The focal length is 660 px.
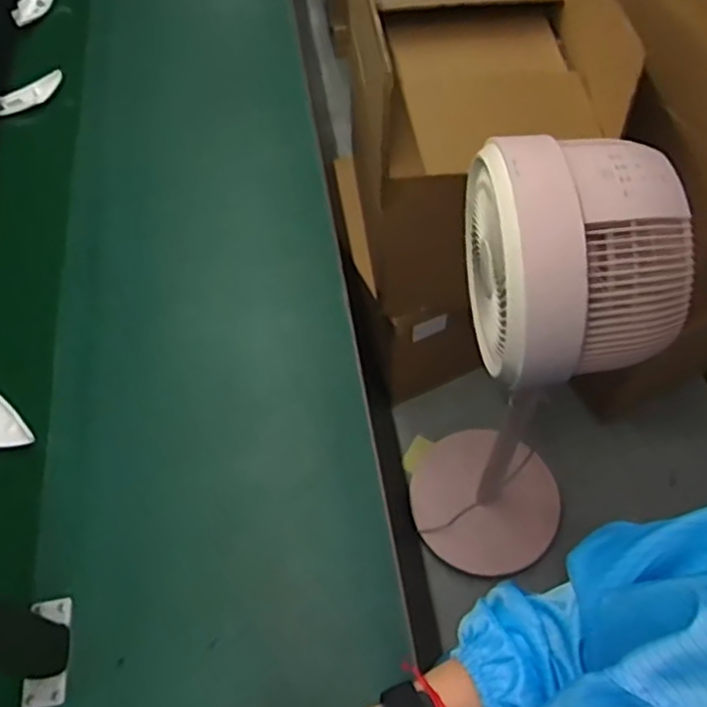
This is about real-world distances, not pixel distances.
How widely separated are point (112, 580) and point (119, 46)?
1.07 metres

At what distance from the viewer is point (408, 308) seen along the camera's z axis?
1342mm

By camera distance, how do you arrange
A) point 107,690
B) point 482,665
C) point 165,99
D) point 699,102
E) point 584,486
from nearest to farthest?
point 482,665 → point 107,690 → point 699,102 → point 165,99 → point 584,486

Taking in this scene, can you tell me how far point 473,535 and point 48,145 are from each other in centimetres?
119.7

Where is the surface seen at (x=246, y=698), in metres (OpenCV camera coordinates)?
(-0.109, 0.353, 0.688)

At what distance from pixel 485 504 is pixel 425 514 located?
157 millimetres

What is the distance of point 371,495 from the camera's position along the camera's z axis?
30.44 inches

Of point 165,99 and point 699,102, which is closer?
point 699,102

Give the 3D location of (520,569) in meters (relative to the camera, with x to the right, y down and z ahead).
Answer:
(0.382, 0.492, 1.507)

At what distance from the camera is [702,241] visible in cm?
132.1

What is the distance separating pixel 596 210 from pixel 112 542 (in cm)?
63.4

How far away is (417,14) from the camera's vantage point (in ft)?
4.11

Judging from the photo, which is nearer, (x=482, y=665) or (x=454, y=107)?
(x=482, y=665)

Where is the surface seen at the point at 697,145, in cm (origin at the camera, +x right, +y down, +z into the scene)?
(60.5, -36.6, 113.8)

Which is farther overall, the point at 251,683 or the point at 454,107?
the point at 454,107

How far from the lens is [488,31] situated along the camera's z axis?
3.932 feet

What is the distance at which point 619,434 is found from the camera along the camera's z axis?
1.71 metres

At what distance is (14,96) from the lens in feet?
3.89

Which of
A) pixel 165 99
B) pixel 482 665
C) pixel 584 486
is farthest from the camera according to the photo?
pixel 584 486

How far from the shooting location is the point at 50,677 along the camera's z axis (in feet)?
2.26

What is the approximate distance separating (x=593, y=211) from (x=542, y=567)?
1117 millimetres

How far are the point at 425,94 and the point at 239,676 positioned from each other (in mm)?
1034

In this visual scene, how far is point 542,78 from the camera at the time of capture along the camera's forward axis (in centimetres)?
114.1
